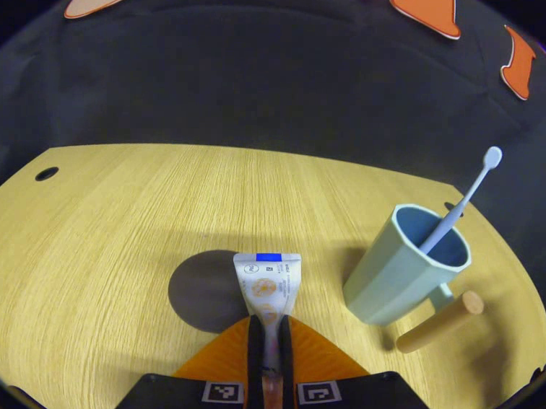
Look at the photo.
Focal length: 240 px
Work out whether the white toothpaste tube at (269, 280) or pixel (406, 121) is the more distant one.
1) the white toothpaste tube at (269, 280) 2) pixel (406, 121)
2
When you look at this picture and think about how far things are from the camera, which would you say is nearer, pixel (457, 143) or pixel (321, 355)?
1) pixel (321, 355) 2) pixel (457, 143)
1
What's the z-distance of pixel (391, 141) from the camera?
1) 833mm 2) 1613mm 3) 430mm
3
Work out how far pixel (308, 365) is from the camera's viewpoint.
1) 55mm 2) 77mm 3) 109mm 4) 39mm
2
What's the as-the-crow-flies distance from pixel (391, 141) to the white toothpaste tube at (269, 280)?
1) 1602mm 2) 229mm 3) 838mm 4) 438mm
4
